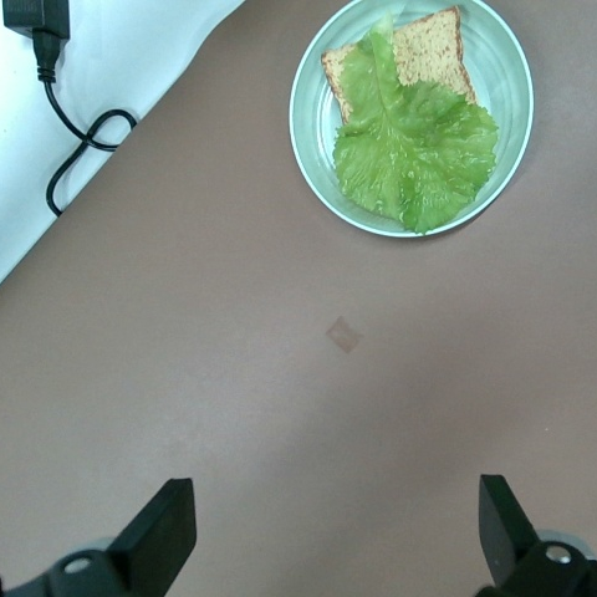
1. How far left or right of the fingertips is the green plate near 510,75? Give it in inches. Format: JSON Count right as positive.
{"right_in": 4.8}
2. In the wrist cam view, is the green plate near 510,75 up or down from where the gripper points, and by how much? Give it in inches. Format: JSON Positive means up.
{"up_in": 8.8}
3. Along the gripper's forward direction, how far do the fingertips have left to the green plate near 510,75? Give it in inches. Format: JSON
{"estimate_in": 9.3}
